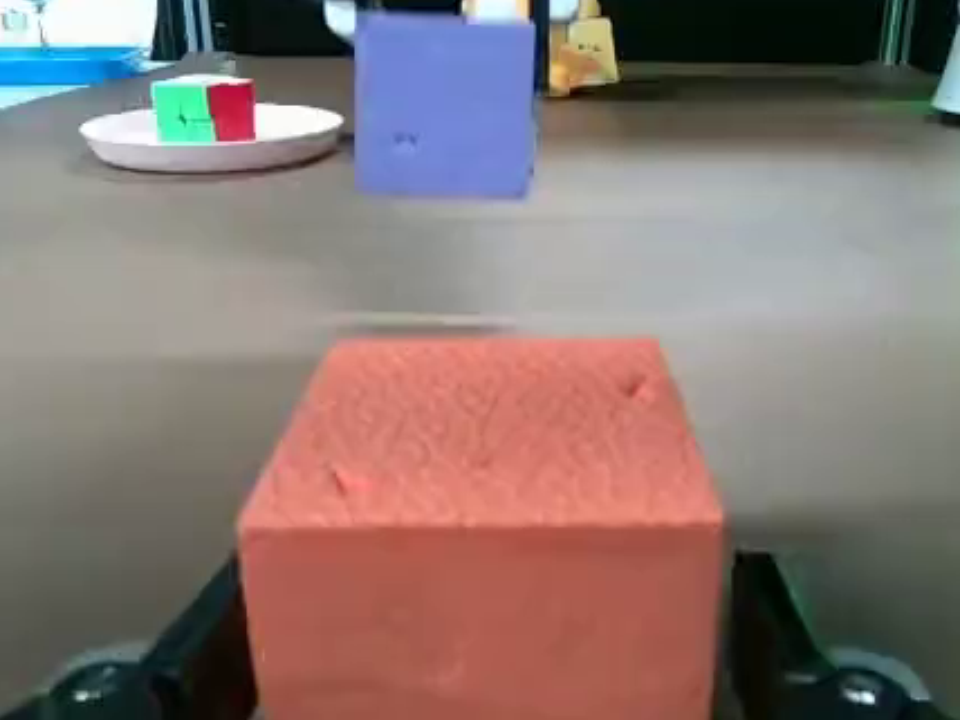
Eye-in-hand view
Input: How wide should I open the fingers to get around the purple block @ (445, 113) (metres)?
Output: Around 0.054 m, I'd say.
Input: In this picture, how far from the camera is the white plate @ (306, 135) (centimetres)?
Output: Close to 60.8 cm.
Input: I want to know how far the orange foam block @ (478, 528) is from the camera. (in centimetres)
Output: 10.8 cm or so.
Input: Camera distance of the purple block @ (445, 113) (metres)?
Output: About 0.263 m from the camera.
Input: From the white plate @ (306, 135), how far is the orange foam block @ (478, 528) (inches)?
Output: Roughly 21.4 in.
